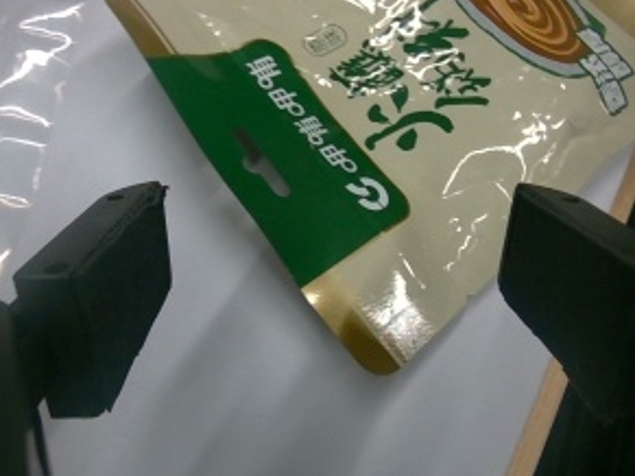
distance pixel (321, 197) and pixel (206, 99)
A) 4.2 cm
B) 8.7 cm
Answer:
A
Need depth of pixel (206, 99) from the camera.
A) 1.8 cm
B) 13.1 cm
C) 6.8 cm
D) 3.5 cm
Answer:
B
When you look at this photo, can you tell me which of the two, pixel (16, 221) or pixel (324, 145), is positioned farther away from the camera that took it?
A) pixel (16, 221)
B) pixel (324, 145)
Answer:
B
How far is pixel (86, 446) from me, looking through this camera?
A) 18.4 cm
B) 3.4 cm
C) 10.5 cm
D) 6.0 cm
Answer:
C
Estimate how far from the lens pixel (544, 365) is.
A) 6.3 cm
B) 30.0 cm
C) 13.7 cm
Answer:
C
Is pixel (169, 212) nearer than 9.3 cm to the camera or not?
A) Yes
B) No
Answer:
B
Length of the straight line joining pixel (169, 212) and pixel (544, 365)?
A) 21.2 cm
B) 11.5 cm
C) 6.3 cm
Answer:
B
